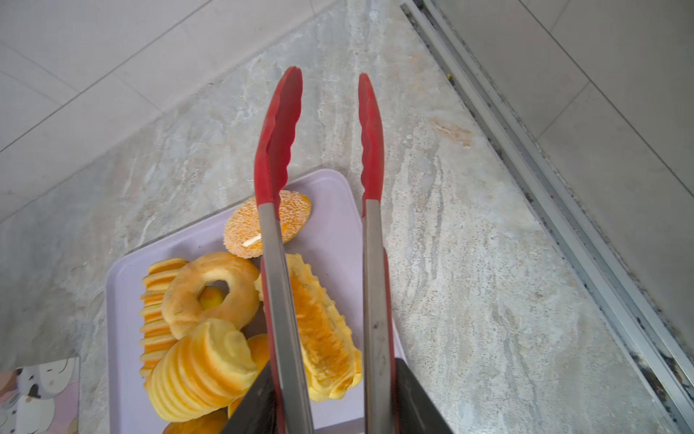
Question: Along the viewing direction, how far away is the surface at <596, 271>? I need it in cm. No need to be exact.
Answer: around 24 cm

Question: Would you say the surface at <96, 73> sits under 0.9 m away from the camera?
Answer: yes

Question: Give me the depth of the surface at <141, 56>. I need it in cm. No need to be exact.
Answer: around 36 cm

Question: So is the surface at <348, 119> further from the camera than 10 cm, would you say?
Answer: yes

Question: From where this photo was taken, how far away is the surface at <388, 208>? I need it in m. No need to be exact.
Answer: around 0.29 m

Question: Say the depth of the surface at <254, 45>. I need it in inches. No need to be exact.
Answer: around 16 in

